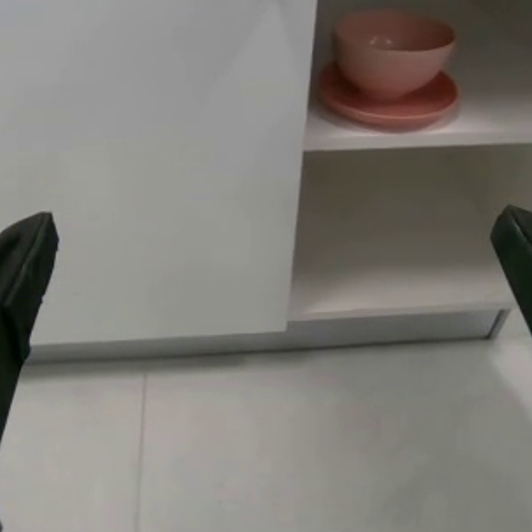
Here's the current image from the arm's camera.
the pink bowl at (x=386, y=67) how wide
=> 127 mm.
